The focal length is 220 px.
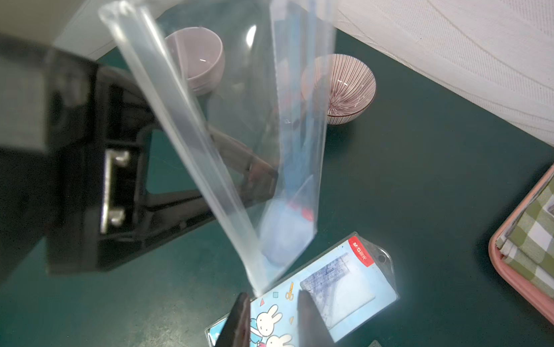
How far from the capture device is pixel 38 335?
0.276m

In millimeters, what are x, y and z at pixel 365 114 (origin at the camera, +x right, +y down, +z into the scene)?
(151, -93, 390)

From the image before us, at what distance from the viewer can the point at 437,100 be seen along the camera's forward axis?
39.8 centimetres

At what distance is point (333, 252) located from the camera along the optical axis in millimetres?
298

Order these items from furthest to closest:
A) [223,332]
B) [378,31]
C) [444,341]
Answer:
[378,31]
[444,341]
[223,332]

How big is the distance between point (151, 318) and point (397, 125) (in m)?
0.446

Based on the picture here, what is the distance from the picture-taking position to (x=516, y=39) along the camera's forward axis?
32.7 cm

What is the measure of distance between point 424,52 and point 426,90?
0.221 feet

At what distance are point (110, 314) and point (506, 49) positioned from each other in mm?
650

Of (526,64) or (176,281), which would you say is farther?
(526,64)

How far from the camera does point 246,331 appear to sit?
8.4 cm

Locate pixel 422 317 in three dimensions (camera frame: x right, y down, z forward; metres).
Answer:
(0.171, 0.158, 0.267)

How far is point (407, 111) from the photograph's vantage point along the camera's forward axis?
0.390m

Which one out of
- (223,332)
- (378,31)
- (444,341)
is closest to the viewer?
(223,332)

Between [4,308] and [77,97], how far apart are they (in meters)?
0.423

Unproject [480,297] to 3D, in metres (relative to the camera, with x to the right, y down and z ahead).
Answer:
(0.244, 0.139, 0.274)

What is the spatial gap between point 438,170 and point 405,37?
24.3cm

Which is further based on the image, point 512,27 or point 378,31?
point 378,31

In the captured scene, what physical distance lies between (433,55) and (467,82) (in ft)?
0.234

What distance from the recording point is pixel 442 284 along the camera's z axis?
0.281 metres

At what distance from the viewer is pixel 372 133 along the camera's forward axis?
1.230ft

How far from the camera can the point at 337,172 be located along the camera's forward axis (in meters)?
0.349

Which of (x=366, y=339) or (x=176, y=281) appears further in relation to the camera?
(x=176, y=281)
